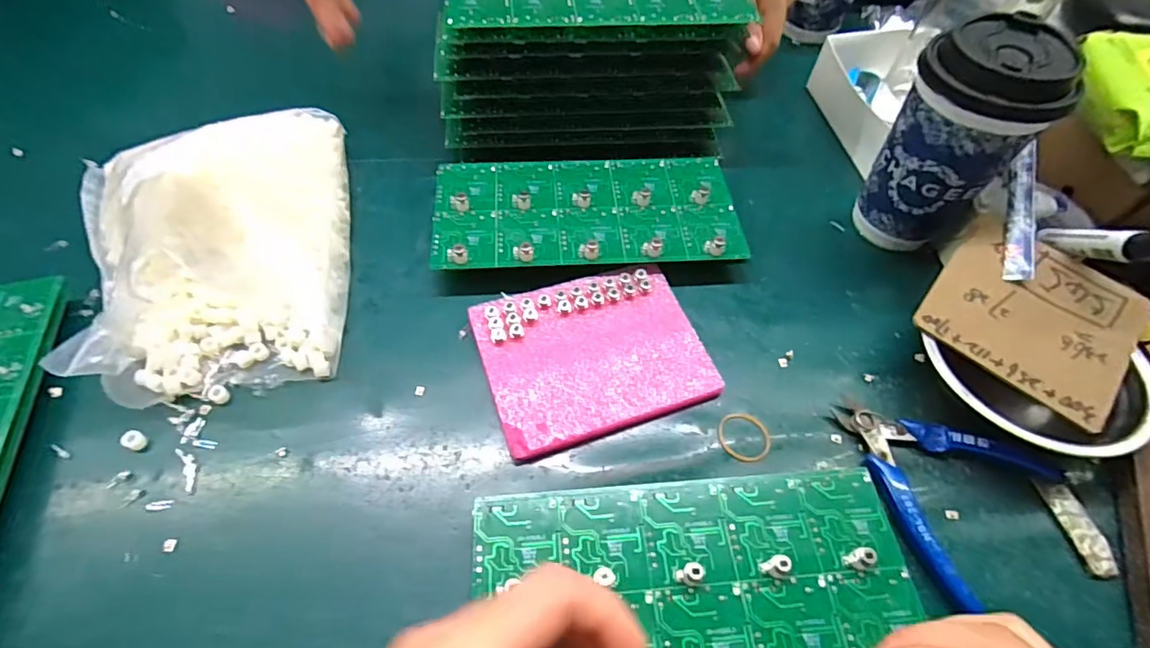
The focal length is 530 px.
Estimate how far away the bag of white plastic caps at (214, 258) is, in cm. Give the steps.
Edges: (39, 362), (338, 362)
Physical size ≈ 19.8 cm
Apparent size = 338 − 39 = 299 px
Distance = focal length × physical size / apparent size = 530 × 19.8 / 299 = 35.1 cm
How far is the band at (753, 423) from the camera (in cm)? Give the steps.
Edges: (717, 437), (771, 437)
Physical size ≈ 3.3 cm
Apparent size = 771 − 717 = 54 px
Distance = focal length × physical size / apparent size = 530 × 3.3 / 54 = 32.4 cm
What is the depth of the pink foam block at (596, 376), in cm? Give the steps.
Edges: (489, 392), (693, 327)
Physical size ≈ 13.9 cm
Apparent size = √((693 − 489)² + (392 − 327)²) = 214 px
Distance = focal length × physical size / apparent size = 530 × 13.9 / 214 = 34.4 cm
